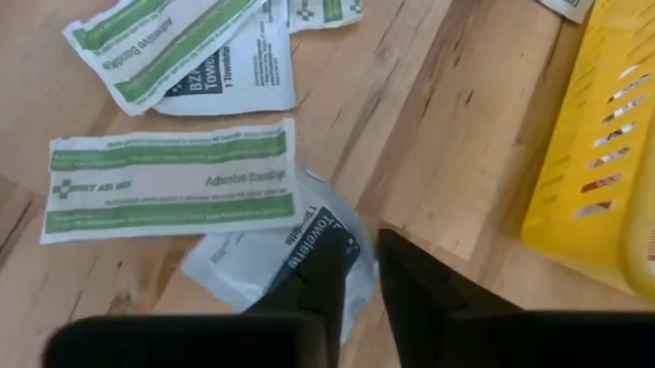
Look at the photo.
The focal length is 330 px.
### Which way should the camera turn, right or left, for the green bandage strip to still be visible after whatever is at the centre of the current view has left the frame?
Left

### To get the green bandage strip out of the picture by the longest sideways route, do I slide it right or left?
Right

